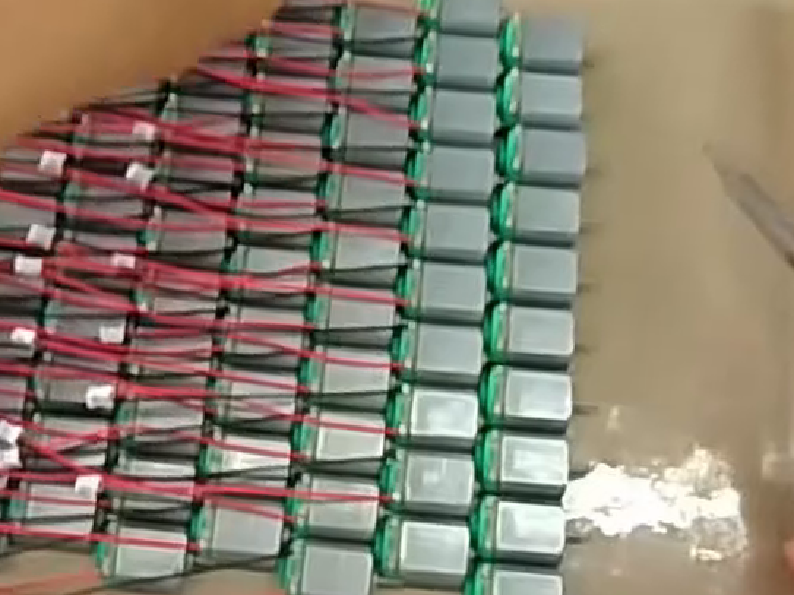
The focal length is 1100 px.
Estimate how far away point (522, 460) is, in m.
0.323
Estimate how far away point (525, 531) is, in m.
0.315
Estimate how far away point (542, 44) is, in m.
0.353
